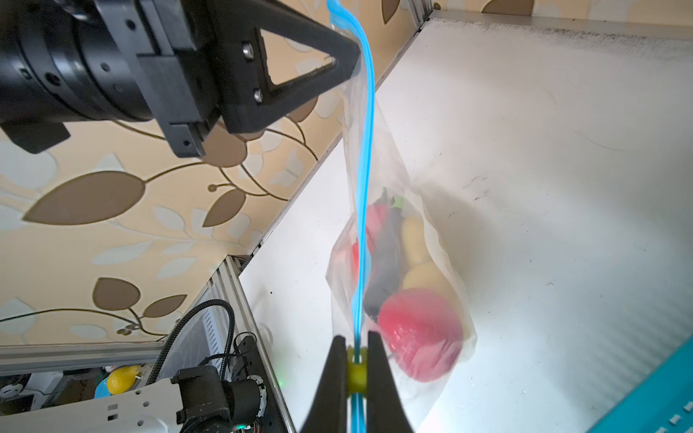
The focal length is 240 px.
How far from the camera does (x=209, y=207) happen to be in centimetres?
52.9

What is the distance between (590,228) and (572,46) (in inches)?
10.27

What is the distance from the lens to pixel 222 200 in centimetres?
53.8

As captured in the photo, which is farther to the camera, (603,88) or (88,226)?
(88,226)

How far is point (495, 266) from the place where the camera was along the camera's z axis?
0.311 metres

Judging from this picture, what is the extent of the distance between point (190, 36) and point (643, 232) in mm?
409

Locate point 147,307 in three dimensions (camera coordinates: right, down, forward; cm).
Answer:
(-48.7, 21.3, 56.5)

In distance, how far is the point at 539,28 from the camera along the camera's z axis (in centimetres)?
40.2

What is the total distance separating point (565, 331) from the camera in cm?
25.8

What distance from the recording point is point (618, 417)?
0.156 m

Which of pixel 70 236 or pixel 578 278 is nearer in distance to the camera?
pixel 578 278

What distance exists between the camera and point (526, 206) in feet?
1.037

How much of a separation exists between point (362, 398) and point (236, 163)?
0.529m

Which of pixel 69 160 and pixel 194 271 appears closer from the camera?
pixel 69 160

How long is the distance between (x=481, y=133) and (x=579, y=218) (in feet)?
0.554

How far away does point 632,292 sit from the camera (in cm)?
24.2

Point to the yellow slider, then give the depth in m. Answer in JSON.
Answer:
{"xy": [357, 372], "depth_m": 0.078}

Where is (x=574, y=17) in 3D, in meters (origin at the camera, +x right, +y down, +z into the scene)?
(0.343, -0.283, 0.379)
